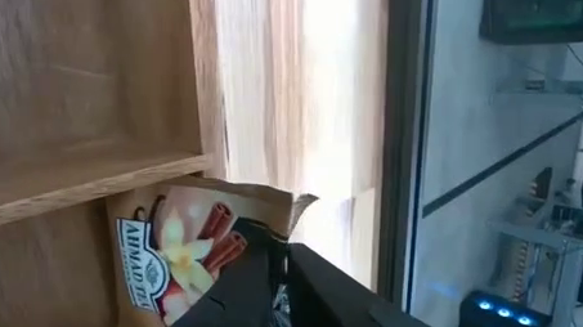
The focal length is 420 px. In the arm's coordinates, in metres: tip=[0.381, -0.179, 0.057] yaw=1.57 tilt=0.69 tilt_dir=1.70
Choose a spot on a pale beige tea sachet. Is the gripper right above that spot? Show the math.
Pale beige tea sachet: at (171, 254)
Where the gripper would land: (158, 200)
Gap right in the picture ≈ -0.016 m (as if seen from straight overhead; perspective puts the point's pixel right of the landing spot)
Gap up in the picture ≈ -0.004 m
Picture right, in the arm's axes = (cos(yaw), sin(yaw)) = (cos(1.57), sin(1.57)) = (0.001, 1.000)
Picture up, in the arm's axes = (-sin(yaw), cos(yaw)) = (-1.000, 0.001)
Move = gap right × picture right + gap up × picture up = -0.016 × (0.001, 1.000) + (-0.004) × (-1.000, 0.001) = (0.004, -0.016) m
New position = tip + move = (0.381, -0.179) + (0.004, -0.016) = (0.385, -0.195) m
Distance to move = √(0.004² + (-0.016)²) = 0.016 m
Lined up (within 0.02 m)? 0.016 < 0.02, so yes
